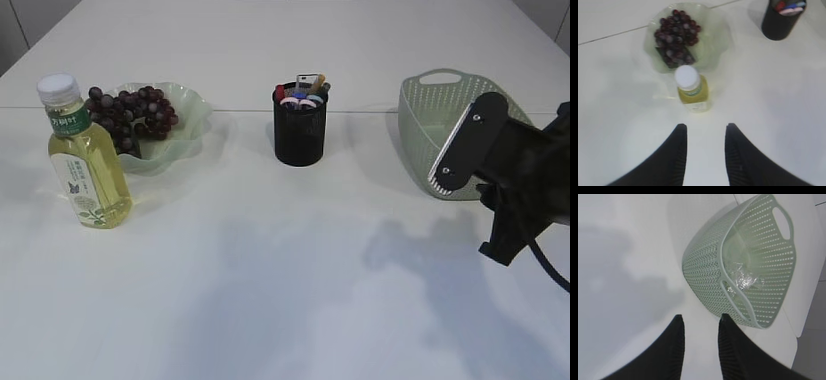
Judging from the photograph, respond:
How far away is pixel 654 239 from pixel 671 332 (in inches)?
7.55

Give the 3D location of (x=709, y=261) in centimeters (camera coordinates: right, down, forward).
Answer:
(0.8, -2.2, 22.1)

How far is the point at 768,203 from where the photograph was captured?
1.077ft

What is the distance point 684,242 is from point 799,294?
434 millimetres

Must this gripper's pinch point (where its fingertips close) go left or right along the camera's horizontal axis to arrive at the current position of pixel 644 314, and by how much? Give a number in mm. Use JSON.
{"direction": "left", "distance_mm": 72}

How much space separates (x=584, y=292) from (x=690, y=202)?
0.209 metres

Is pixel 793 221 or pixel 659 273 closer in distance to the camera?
pixel 659 273

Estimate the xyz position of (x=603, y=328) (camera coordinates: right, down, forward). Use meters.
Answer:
(-0.106, 0.051, 0.204)

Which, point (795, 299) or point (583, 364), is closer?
point (583, 364)

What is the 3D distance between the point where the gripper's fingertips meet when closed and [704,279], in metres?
0.124

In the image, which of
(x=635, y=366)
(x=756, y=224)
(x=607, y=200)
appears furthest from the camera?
(x=756, y=224)

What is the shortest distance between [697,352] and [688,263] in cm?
13.3

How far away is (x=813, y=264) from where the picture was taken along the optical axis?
68.5cm

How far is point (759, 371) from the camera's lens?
63 mm

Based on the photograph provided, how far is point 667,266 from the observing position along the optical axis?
0.878 ft

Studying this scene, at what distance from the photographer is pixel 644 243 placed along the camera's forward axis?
24.9cm

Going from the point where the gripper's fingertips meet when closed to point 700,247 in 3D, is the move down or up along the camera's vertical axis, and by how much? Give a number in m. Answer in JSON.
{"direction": "up", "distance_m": 0.067}

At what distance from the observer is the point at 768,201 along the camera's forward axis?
325 mm

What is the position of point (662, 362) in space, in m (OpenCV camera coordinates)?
(-0.015, 0.030, 0.069)

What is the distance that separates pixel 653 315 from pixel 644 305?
17mm

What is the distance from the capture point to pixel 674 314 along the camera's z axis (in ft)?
0.873

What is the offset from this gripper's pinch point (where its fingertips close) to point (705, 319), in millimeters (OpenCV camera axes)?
(5, 38, 182)

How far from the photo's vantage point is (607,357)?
0.665ft

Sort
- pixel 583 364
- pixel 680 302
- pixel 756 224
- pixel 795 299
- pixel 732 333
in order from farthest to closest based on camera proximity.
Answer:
1. pixel 795 299
2. pixel 756 224
3. pixel 680 302
4. pixel 583 364
5. pixel 732 333

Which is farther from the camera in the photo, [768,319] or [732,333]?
[768,319]

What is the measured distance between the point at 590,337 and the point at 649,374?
0.550 ft

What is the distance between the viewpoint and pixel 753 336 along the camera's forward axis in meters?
0.384
